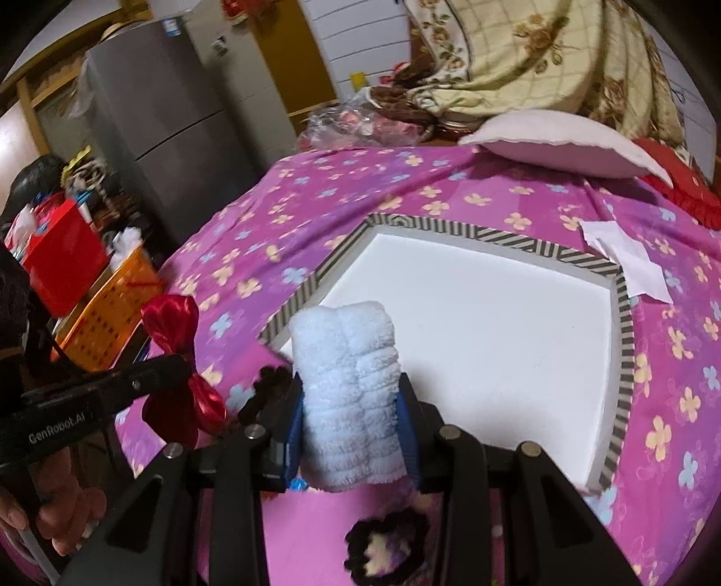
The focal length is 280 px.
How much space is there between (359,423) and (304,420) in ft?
0.07

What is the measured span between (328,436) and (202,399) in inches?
3.44

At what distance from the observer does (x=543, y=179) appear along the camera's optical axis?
1.240 feet

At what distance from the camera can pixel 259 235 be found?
516 mm

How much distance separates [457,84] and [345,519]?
3.402 feet

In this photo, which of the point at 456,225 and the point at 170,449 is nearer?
the point at 170,449

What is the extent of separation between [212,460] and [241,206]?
71.6 cm

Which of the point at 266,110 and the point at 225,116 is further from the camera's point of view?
the point at 266,110

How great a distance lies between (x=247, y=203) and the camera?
2.131 feet

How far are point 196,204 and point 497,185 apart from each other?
1.27 m

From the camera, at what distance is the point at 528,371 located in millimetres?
195

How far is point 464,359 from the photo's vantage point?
22.4cm

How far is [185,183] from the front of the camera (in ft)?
3.39

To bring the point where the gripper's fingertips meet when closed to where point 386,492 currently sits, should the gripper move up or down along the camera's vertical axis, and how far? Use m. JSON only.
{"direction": "down", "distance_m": 0.102}

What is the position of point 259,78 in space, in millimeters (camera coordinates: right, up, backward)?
(-502, 1302, -1097)

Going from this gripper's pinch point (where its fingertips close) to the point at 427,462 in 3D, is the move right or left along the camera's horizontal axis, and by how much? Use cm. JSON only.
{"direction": "right", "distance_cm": 2.1}

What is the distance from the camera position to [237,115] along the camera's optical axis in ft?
4.32

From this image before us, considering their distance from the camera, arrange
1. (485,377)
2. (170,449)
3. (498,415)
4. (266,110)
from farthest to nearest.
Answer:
(266,110) > (485,377) > (498,415) > (170,449)

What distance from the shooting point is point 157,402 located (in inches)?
5.44

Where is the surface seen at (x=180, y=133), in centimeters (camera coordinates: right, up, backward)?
(-77.5, 81.4, -91.3)

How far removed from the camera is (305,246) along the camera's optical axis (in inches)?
16.49

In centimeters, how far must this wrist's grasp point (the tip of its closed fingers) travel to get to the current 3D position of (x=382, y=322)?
3.7

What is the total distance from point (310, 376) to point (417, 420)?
4.2 centimetres

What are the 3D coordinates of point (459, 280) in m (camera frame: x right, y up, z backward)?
(0.122, 0.031, -0.285)

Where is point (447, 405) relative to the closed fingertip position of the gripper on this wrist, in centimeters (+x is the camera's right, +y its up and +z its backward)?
(8.0, -4.2, -7.4)

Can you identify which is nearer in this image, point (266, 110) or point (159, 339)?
point (159, 339)

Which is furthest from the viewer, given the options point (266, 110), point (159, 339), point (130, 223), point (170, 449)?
point (266, 110)
